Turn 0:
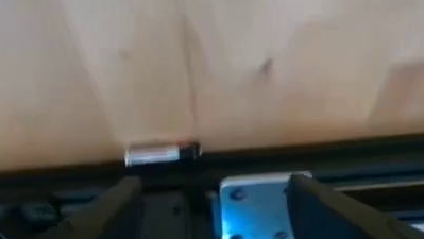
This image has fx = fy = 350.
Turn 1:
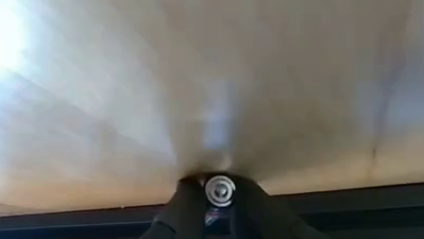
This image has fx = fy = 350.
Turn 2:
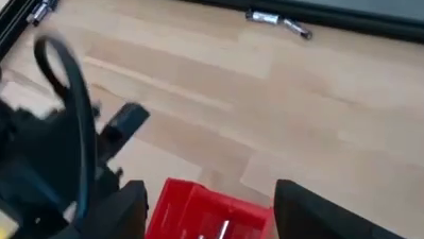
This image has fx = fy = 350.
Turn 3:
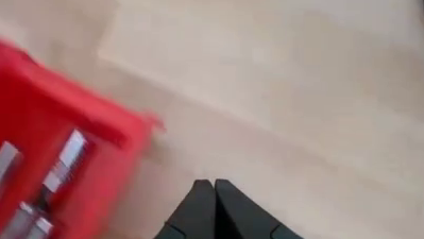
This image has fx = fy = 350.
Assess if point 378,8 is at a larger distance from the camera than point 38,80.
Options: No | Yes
Yes
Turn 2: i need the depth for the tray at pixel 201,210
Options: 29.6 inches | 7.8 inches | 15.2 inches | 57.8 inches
15.2 inches
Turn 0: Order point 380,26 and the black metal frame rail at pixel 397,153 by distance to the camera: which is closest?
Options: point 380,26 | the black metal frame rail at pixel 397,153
point 380,26
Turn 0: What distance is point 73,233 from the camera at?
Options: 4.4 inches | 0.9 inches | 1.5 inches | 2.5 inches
2.5 inches
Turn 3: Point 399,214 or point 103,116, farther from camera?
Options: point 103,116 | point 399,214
point 399,214
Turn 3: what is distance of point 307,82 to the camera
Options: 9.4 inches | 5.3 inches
9.4 inches
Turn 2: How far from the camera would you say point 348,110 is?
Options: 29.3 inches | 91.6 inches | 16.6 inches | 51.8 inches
16.6 inches
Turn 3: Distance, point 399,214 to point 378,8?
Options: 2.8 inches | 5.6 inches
5.6 inches
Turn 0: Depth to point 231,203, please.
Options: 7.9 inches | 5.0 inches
7.9 inches
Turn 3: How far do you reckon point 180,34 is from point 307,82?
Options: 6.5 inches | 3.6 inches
3.6 inches
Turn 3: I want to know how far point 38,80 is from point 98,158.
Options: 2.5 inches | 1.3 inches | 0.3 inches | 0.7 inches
2.5 inches
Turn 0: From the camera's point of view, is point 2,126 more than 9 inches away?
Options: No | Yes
No
